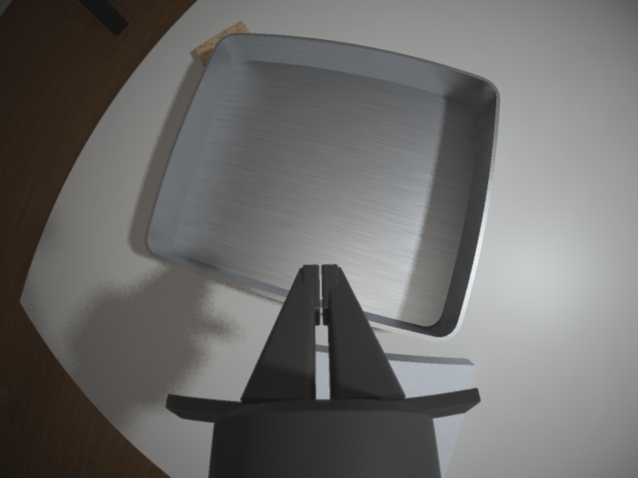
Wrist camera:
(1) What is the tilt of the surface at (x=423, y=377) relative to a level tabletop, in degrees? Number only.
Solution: 0
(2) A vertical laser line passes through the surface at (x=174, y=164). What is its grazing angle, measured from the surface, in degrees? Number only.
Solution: 1
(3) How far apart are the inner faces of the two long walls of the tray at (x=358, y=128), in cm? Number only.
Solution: 19.4
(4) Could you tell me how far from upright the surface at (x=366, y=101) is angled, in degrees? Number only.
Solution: 90
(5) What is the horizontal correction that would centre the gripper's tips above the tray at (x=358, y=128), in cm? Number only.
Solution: 7.7
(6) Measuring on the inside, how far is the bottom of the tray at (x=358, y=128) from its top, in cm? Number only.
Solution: 3.9
